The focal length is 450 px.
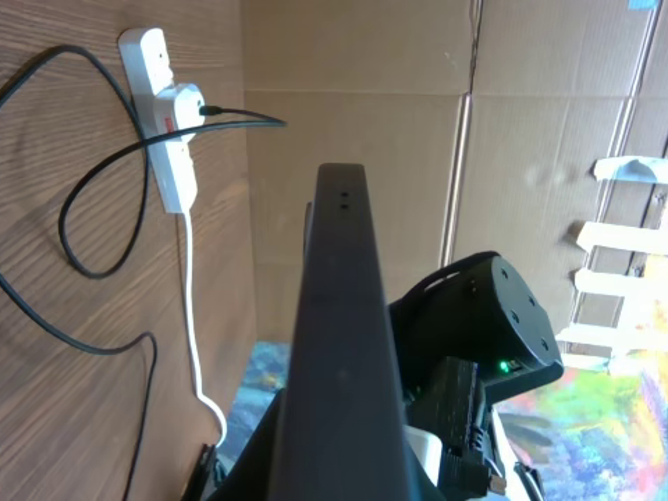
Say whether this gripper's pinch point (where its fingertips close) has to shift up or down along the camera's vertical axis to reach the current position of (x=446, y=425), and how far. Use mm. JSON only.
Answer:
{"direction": "down", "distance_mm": 21}

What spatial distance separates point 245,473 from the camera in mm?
61

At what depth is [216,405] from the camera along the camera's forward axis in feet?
2.553

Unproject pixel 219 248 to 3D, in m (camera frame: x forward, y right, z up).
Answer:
(0.765, -0.196, 0.004)

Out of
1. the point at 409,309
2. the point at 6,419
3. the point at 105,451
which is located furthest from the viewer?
the point at 105,451

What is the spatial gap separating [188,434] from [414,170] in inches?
26.52

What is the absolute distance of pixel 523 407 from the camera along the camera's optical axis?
122.1 centimetres

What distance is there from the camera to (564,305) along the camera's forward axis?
3.646 ft

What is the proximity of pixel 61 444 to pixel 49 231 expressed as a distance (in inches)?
6.94

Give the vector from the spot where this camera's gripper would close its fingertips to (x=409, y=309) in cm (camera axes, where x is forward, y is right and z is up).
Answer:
(13.7, 4.3, 0.4)

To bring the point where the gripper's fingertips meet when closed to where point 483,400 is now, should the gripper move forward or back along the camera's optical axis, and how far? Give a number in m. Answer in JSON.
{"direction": "forward", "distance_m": 0.073}

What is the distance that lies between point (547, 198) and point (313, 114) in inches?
21.34

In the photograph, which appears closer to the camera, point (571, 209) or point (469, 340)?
point (469, 340)

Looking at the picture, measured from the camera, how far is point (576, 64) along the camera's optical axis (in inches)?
35.62

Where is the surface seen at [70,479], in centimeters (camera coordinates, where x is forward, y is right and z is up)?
(37.3, -22.5, -19.5)

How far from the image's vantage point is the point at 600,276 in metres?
1.072

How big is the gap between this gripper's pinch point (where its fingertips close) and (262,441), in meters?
0.026

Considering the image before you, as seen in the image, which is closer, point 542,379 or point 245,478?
point 245,478

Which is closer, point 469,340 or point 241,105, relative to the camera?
point 469,340

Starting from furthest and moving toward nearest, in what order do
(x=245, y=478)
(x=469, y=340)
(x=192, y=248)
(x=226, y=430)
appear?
(x=226, y=430) → (x=192, y=248) → (x=469, y=340) → (x=245, y=478)

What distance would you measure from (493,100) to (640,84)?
0.939 feet

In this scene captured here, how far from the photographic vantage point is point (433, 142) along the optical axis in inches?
37.88

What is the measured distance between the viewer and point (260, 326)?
43.73 inches

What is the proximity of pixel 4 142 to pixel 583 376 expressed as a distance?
130.4cm

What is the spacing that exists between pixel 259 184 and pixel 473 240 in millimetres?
499

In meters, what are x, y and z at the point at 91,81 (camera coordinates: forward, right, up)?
(0.383, -0.212, 0.147)

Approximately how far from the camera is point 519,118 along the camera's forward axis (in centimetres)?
94.6
